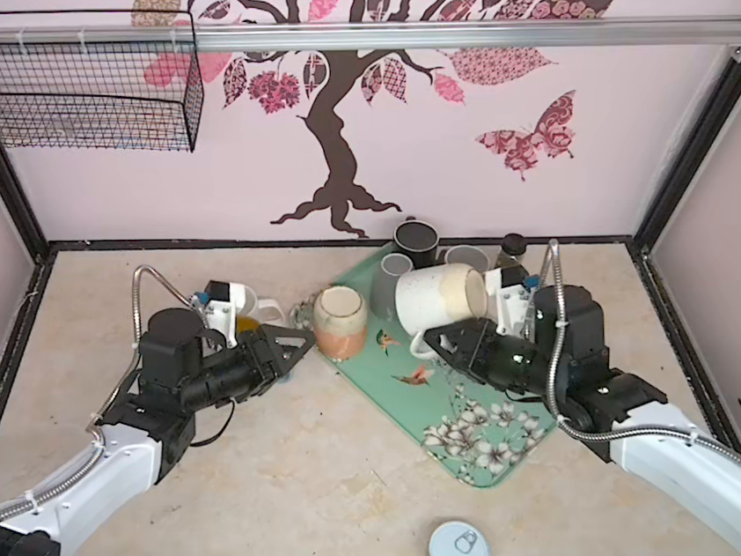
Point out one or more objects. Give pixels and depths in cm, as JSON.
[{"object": "black wire basket", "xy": [29, 68], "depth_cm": 95.0}]
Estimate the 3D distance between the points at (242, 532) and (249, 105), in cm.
66.6
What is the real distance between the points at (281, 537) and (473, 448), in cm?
31.4
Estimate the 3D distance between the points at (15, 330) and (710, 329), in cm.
121.6
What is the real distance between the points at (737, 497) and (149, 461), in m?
0.496
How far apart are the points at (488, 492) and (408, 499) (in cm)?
11.6
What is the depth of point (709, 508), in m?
0.514
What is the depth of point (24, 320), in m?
1.179
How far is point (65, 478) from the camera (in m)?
0.525
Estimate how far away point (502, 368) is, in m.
0.724
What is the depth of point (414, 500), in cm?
91.4
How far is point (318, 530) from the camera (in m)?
0.887
